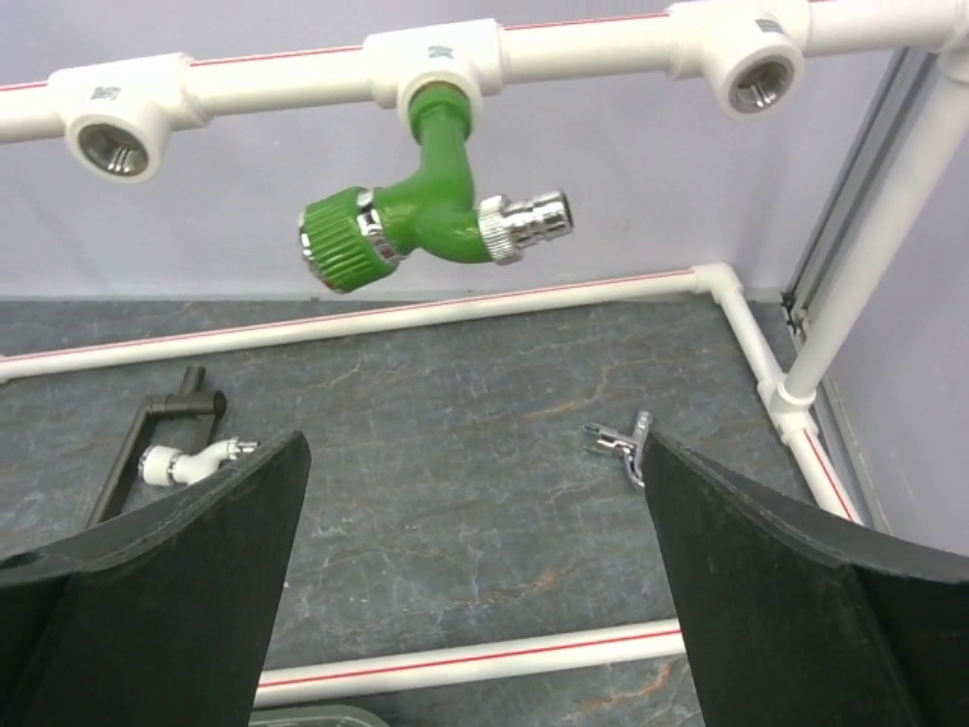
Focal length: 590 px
What is the forward (approach-axis) distance from the jaw tips to the mounted green curved faucet? In cm, please. -> 10.0
Is the target, the mounted green curved faucet, left or right of where the fingers are? -> left
